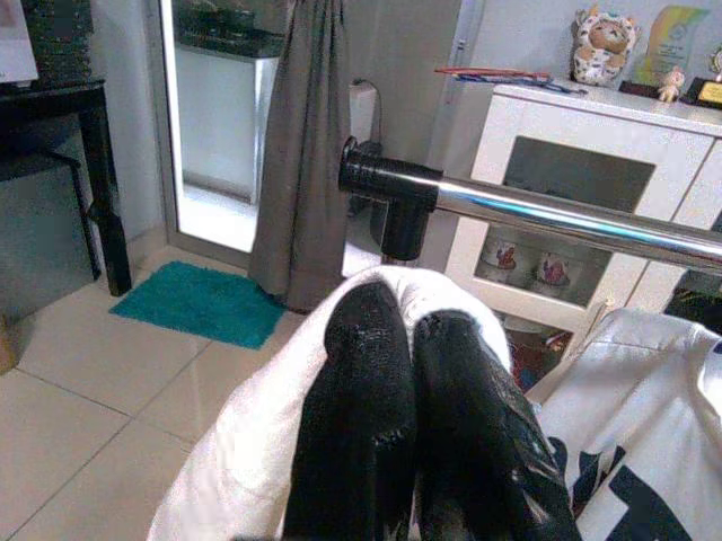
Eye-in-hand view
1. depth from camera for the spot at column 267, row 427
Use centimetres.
It's 10.8 centimetres away.
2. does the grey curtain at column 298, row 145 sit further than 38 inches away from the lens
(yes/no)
yes
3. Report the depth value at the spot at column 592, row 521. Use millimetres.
I'd estimate 410 millimetres.
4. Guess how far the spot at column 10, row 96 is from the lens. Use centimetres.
About 105.3 centimetres.
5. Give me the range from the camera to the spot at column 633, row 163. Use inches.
That's 32.0 inches.
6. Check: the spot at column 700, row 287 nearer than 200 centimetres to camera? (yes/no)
yes
